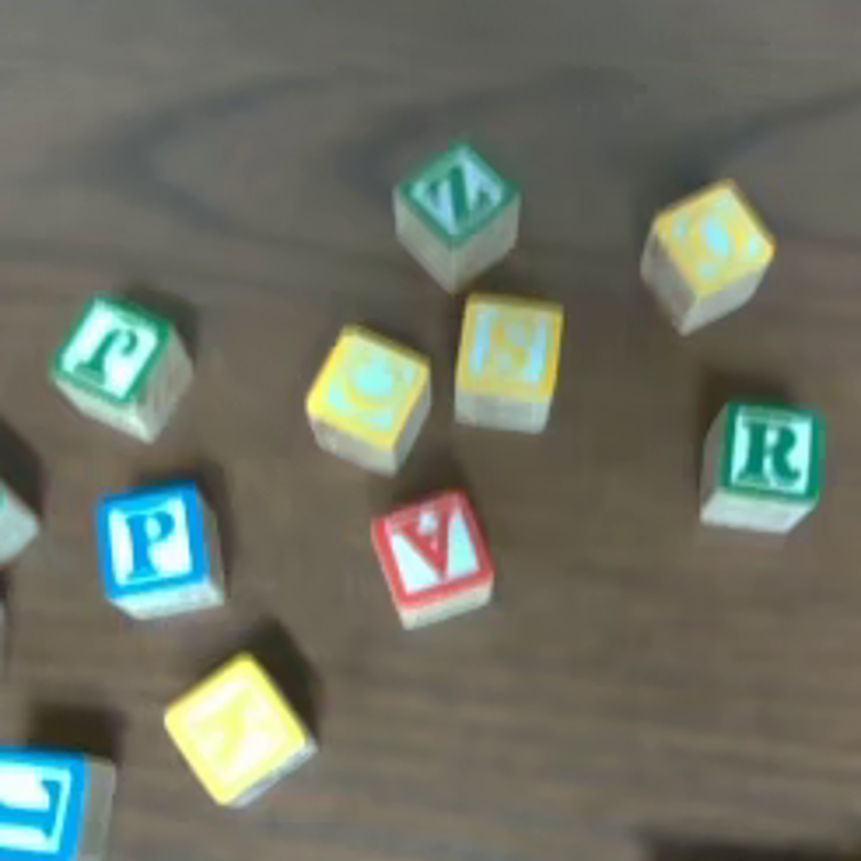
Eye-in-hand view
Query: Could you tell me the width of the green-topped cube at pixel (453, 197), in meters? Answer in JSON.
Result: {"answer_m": 0.037}
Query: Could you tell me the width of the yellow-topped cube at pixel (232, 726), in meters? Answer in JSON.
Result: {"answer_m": 0.031}
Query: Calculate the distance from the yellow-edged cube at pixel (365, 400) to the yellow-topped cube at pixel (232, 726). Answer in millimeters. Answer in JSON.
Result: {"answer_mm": 104}
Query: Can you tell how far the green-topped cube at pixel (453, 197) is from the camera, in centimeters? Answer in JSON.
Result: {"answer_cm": 36.2}
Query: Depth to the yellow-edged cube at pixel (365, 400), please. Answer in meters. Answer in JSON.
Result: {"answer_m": 0.344}
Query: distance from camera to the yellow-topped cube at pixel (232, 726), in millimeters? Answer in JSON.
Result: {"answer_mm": 320}
